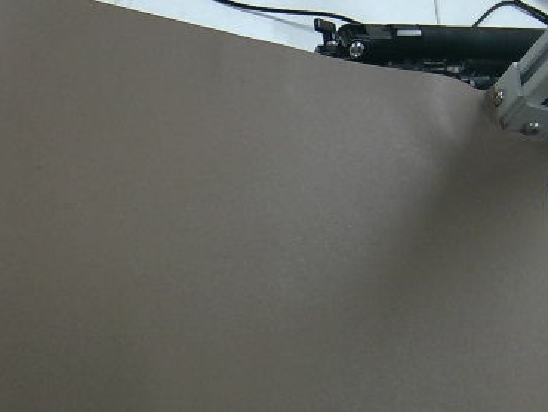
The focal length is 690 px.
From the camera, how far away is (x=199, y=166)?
34.0 centimetres

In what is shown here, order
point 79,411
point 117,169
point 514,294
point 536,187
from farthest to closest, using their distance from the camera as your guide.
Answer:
point 536,187 → point 514,294 → point 117,169 → point 79,411

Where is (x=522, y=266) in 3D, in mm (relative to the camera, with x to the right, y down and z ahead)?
(128, 31, 365)

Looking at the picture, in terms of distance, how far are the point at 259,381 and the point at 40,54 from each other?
0.20 metres

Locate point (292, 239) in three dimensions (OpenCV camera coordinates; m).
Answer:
(0.009, 0.016, 0.333)

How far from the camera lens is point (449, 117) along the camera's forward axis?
1.345 feet

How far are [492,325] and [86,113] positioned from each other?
0.731 feet

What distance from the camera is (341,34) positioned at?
0.51 m

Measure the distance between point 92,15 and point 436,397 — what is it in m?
0.26

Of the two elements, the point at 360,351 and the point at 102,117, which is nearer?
the point at 360,351

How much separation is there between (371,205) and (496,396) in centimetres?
11.0

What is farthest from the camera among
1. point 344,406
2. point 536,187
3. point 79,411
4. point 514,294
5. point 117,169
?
point 536,187

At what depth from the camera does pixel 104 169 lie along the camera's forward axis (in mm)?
322

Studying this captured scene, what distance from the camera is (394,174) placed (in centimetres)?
37.5

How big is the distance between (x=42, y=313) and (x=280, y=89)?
0.596 ft

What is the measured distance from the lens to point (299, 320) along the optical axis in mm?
310

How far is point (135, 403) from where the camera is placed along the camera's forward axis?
267 mm

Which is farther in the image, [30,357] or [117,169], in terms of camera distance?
[117,169]

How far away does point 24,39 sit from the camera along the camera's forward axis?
1.149 ft

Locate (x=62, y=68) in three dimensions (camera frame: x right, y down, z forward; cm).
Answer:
(-10.6, -6.9, 34.7)

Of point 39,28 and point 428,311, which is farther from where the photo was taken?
point 39,28

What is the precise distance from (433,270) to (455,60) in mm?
229

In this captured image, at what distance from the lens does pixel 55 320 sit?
0.903ft
